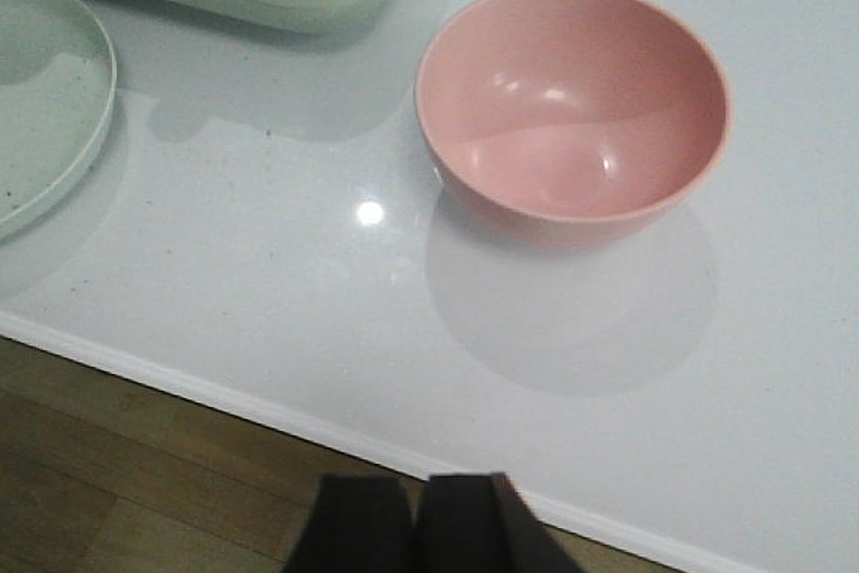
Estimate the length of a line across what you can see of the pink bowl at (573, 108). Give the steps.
Real size ≈ 12.8 cm
Edge pixels: (419, 117), (728, 117)
Size in pixels = 728 - 419 = 309 px
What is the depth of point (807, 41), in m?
0.409
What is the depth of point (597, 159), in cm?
35.8
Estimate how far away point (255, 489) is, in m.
1.079
